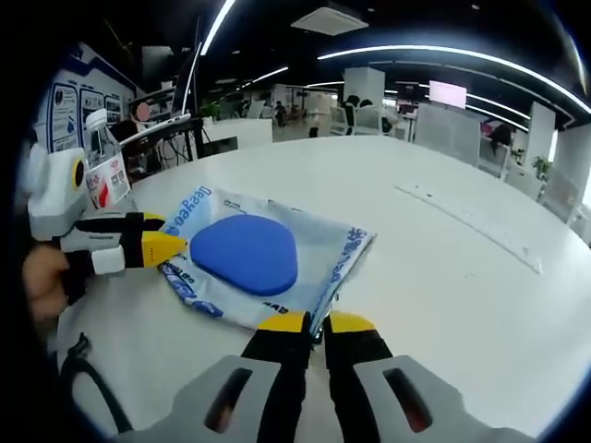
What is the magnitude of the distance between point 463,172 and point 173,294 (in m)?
0.736

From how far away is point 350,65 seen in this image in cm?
384.6

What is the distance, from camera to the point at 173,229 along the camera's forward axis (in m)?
0.170

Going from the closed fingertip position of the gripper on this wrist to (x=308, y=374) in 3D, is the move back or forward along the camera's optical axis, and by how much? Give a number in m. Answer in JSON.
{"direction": "back", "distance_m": 0.037}

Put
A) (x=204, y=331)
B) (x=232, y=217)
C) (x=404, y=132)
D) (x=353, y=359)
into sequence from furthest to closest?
(x=404, y=132) → (x=232, y=217) → (x=204, y=331) → (x=353, y=359)

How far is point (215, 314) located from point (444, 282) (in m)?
0.191

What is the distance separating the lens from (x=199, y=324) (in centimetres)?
11.1

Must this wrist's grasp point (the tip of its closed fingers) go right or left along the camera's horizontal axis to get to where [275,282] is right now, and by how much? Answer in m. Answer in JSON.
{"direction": "left", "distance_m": 0.038}

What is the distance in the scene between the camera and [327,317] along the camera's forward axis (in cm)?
9.3

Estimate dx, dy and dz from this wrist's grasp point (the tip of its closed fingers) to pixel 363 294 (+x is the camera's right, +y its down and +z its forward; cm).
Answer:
(2.7, -0.2, 1.3)

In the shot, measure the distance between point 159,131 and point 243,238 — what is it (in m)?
0.525

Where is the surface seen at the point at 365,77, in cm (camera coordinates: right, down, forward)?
(135.6, -383.7, 390.4)

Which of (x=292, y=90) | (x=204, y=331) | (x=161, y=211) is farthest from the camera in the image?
(x=292, y=90)

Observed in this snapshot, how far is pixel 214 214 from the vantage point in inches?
7.84

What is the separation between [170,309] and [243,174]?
0.291m

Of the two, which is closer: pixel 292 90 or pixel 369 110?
pixel 369 110

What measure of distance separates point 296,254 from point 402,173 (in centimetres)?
33.2

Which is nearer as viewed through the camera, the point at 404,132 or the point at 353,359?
the point at 353,359

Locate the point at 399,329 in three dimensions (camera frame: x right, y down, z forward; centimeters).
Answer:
(6.0, 7.3, 11.4)

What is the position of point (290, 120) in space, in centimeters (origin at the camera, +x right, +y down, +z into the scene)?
(-59.5, -277.3, 462.9)

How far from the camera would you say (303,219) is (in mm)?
183

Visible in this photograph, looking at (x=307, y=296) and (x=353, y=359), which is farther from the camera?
(x=307, y=296)

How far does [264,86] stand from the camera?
441.0 centimetres

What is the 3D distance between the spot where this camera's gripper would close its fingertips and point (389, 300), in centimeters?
4.8

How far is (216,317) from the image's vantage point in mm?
114

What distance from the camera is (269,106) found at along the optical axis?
448.4cm

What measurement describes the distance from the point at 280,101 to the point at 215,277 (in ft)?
18.091
